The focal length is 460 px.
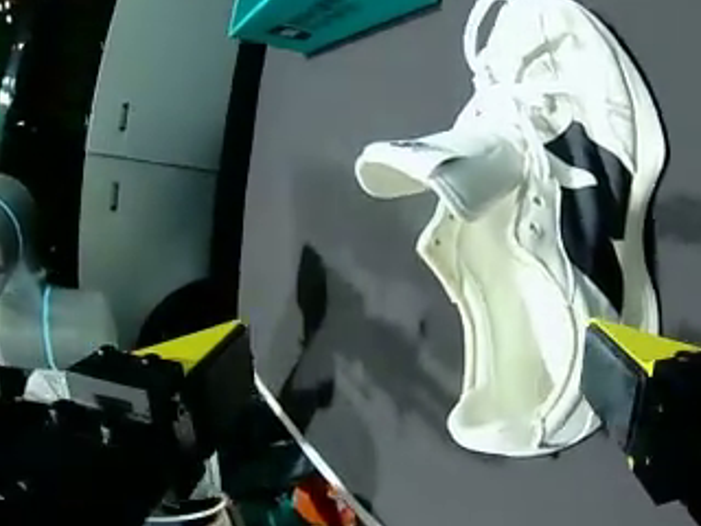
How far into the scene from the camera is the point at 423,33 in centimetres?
43.7

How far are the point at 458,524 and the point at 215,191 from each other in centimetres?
244.7

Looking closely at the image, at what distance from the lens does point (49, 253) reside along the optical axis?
226.1 cm

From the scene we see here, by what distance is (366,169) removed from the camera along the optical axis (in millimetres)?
204

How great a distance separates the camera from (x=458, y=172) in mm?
184

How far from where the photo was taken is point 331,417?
0.64 meters

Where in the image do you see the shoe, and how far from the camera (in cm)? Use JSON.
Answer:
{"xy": [550, 209], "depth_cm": 20.1}

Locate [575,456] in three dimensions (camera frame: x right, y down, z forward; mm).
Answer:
(153, 150, 291)

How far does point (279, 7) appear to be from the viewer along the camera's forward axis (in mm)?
491

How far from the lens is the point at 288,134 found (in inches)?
30.83

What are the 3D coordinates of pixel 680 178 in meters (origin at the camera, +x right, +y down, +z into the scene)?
(0.191, -0.041, 0.218)

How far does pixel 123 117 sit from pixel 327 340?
7.057ft

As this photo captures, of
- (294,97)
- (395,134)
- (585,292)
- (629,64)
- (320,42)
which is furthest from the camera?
(294,97)

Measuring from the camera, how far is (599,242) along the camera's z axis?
204 mm

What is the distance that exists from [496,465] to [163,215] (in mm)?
2444

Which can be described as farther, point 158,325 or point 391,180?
point 158,325

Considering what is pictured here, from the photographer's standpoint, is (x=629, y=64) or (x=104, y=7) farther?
(x=104, y=7)

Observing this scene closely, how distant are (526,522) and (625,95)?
1.107 feet
